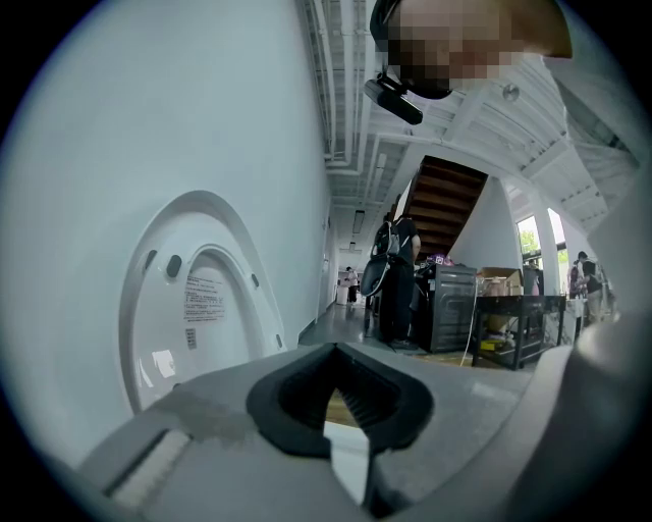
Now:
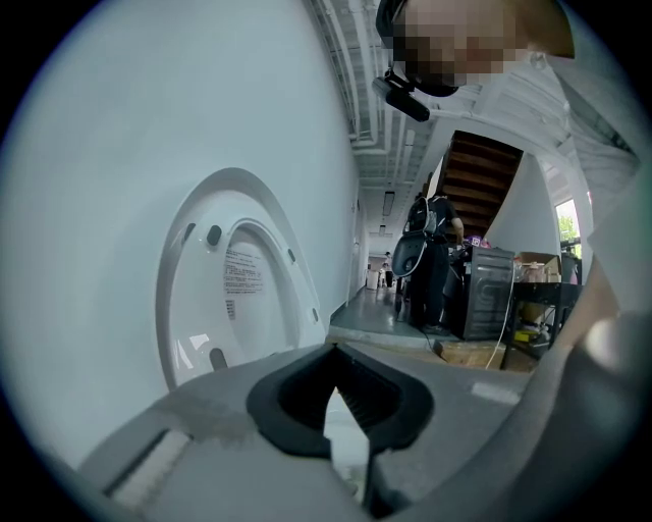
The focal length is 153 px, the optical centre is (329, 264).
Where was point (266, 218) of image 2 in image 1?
[230, 242]
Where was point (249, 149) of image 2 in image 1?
[218, 167]
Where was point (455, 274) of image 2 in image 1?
[420, 291]
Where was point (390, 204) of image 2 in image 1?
[360, 222]
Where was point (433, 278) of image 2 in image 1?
[399, 295]
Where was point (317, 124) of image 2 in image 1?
[292, 143]
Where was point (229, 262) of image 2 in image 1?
[190, 289]
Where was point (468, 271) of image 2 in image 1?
[432, 288]
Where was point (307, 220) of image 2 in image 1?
[275, 239]
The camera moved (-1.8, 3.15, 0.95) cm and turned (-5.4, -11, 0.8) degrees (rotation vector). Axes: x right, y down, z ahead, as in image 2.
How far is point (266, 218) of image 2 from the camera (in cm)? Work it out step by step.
Same point in image 1: (230, 242)
Lens distortion: too large to triangulate
Estimated depth ≈ 38.5 cm
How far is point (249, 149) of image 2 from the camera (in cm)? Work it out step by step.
Same point in image 1: (218, 167)
Lens distortion: too large to triangulate
Estimated depth ≈ 36.2 cm
